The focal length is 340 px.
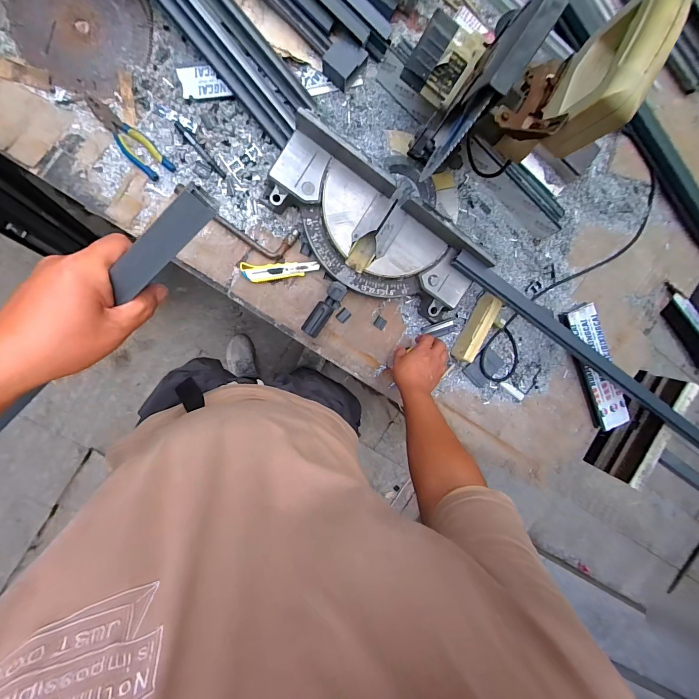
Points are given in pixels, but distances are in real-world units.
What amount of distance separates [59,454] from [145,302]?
153.0 centimetres

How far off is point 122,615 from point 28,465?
1690mm

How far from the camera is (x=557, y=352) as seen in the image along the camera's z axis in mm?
891

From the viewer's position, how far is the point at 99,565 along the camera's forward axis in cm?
22.7

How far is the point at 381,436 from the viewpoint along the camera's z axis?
5.295 ft

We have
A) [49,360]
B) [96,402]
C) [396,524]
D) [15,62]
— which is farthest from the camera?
[96,402]

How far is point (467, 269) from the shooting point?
28.74 inches

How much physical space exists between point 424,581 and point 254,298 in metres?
0.635

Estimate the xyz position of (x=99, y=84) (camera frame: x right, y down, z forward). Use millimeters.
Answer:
(-492, -521, 675)

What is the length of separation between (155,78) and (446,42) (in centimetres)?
57.0

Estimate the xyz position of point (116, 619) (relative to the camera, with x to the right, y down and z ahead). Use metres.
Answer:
(-0.130, 0.151, 0.192)

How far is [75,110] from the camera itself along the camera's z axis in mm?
673

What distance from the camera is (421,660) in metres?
0.208

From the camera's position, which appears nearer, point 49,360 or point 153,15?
point 49,360

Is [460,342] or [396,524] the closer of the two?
[396,524]

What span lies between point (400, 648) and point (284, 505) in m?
0.132

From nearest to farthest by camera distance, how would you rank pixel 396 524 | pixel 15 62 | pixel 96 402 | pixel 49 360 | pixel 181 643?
pixel 181 643 → pixel 49 360 → pixel 396 524 → pixel 15 62 → pixel 96 402

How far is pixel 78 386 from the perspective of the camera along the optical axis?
1339 millimetres

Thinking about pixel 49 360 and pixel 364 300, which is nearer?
pixel 49 360

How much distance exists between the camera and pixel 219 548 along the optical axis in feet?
0.790

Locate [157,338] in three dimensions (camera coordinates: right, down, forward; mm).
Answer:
(-779, -44, 1390)

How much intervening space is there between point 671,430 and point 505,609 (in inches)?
40.16

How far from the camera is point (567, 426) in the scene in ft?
3.097
